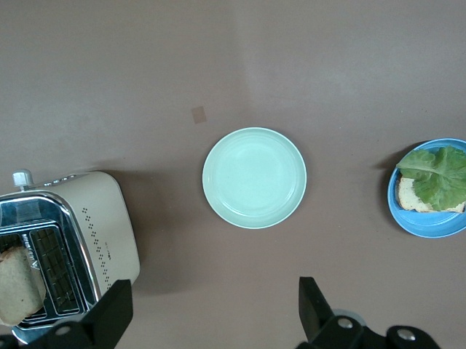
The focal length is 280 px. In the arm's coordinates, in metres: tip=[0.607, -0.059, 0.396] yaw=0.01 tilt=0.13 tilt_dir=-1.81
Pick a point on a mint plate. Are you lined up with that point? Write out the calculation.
Mint plate: pixel (254, 178)
Where the gripper would land: (236, 165)
Gap right in the image: about 0.035 m
Gap up in the image: about -0.027 m
Image right, in the arm's axes = (cos(yaw), sin(yaw)) = (cos(0.01), sin(0.01)) = (1.000, 0.010)
Image up, in the arm's axes = (-sin(yaw), cos(yaw)) = (-0.010, 1.000)
Move = gap right * image right + gap up * image up = 0.035 * (1.000, 0.010) + (-0.027) * (-0.010, 1.000) = (0.035, -0.027) m
New position = tip + move = (0.607, -0.059) + (0.035, -0.027) = (0.642, -0.086) m
Length of the move = sqrt(0.035^2 + (-0.027)^2) = 0.044 m
Lined up (within 0.02 m)? 0.044 >= 0.02, so no
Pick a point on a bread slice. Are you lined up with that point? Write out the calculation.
Bread slice: pixel (18, 284)
Where the gripper would land: (236, 165)
Gap right in the image: about -0.314 m
Gap up in the image: about -0.139 m
Image right, in the arm's axes = (cos(yaw), sin(yaw)) = (cos(0.01), sin(0.01)) = (1.000, 0.010)
Image up, in the arm's axes = (-sin(yaw), cos(yaw)) = (-0.010, 1.000)
Move = gap right * image right + gap up * image up = -0.314 * (1.000, 0.010) + (-0.139) * (-0.010, 1.000) = (-0.313, -0.142) m
New position = tip + move = (0.607, -0.059) + (-0.313, -0.142) = (0.294, -0.201) m
Length of the move = sqrt((-0.313)^2 + (-0.142)^2) = 0.344 m
Lined up (within 0.02 m)? 0.344 >= 0.02, so no
